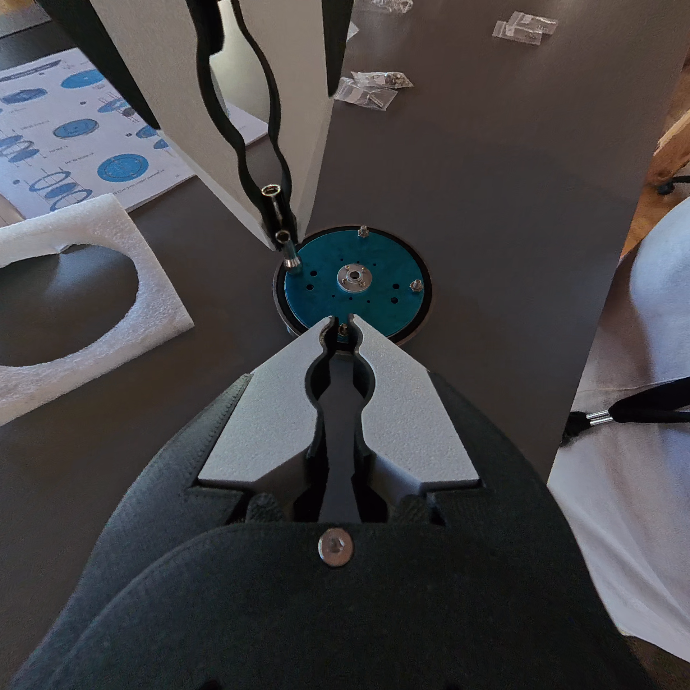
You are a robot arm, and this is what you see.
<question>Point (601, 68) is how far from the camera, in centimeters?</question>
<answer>About 35.2 cm.</answer>
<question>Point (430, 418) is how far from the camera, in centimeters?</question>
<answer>About 7.9 cm.</answer>
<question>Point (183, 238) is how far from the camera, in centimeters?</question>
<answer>About 21.4 cm.</answer>
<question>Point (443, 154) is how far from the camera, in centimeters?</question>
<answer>About 26.7 cm.</answer>
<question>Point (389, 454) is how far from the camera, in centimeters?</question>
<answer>About 6.9 cm.</answer>
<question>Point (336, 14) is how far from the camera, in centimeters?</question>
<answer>About 9.0 cm.</answer>
